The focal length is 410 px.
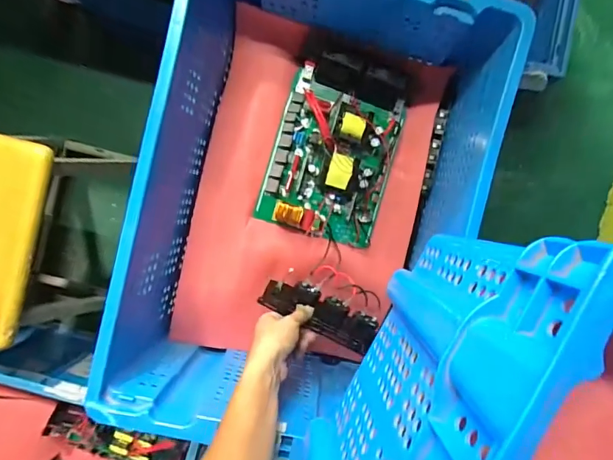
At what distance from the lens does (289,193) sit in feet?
2.08

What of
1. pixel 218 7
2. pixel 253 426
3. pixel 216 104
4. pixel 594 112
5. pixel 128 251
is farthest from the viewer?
pixel 594 112

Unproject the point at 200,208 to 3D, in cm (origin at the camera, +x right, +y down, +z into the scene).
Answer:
(-15.5, -3.2, 62.2)

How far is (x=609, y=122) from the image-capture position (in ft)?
3.38

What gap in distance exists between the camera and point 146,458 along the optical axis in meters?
0.95

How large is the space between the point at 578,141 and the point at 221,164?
927mm

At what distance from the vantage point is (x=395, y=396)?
0.35 m

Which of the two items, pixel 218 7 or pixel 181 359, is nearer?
pixel 218 7

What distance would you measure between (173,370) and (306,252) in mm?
252

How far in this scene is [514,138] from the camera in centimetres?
105.1

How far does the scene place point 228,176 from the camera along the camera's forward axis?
2.040 ft

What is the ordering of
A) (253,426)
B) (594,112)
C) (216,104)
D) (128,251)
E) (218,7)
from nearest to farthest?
(253,426) < (128,251) < (218,7) < (216,104) < (594,112)

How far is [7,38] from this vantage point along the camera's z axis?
1.37 meters

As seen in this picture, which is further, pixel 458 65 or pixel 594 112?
pixel 594 112

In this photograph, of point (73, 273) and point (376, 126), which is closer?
point (376, 126)

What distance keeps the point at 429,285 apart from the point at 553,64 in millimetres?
689

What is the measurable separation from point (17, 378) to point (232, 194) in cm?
61.3

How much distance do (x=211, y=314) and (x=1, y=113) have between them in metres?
1.29

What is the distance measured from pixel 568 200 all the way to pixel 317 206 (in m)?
0.77

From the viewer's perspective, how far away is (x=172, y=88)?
1.576 ft

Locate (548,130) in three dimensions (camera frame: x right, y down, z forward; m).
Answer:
(0.619, -0.253, 1.006)

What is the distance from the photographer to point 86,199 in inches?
43.88

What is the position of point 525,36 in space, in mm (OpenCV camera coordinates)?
(251, -221, 452)
